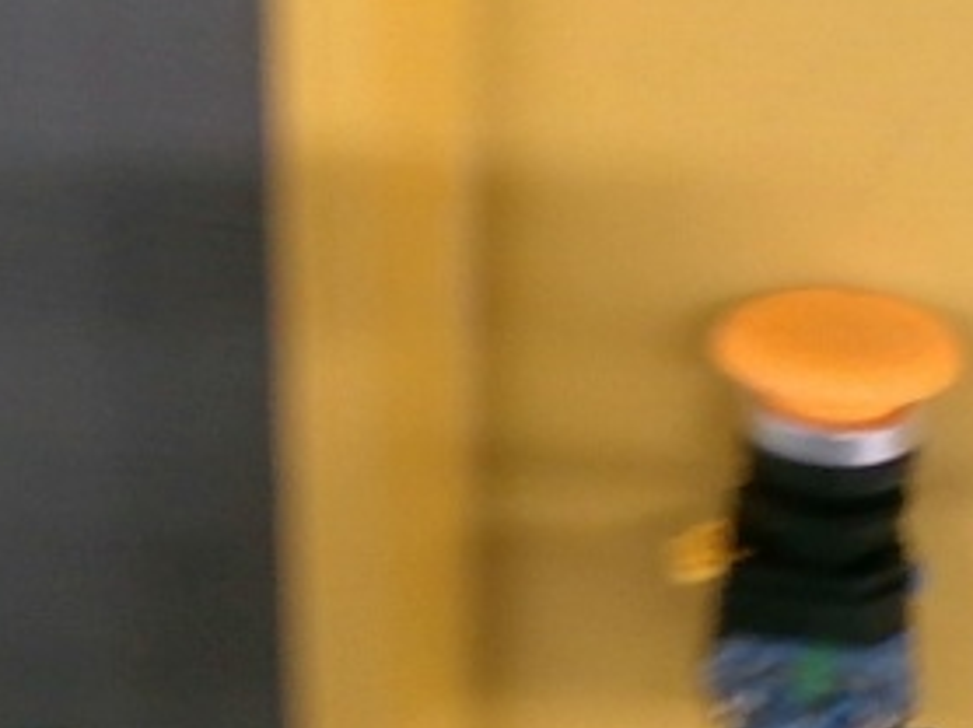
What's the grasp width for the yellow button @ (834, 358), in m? Around 0.04 meters, I'd say.
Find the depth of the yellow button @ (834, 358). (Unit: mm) Close to 214 millimeters.
